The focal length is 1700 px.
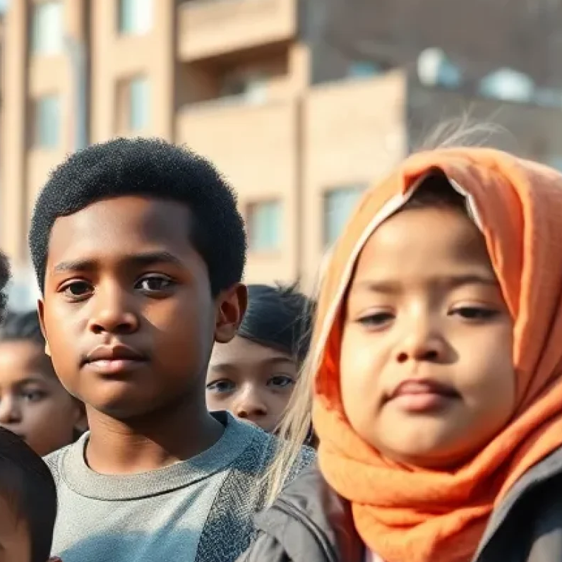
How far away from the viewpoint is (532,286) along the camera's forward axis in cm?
243

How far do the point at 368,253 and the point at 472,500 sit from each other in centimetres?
41

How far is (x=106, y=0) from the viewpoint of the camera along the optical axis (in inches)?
1348

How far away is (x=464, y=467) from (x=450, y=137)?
750 millimetres

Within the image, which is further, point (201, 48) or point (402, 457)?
point (201, 48)

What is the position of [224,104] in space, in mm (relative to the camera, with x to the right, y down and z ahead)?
(-1041, -3266, 31569)

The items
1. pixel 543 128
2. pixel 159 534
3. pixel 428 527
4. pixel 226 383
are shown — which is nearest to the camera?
pixel 428 527

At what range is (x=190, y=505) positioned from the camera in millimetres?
3316

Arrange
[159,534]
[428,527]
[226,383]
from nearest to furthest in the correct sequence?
1. [428,527]
2. [159,534]
3. [226,383]

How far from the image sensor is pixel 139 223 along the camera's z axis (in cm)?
341

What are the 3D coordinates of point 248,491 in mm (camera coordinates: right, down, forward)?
(-63, 412, 3331)

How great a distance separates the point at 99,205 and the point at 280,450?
63 centimetres

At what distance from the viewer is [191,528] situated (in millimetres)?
3258

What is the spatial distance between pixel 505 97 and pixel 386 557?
2825 centimetres

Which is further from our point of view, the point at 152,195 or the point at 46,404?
the point at 46,404

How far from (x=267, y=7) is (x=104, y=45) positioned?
4.70 m

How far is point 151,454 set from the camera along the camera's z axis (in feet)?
11.3

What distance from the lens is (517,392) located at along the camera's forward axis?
2.45 meters

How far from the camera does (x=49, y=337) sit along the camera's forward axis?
341 cm

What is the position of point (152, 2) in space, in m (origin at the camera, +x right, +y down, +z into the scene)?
(-2.53, -5.48, 33.48)

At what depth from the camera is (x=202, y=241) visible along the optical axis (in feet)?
11.5

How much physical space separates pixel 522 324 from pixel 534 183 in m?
0.23
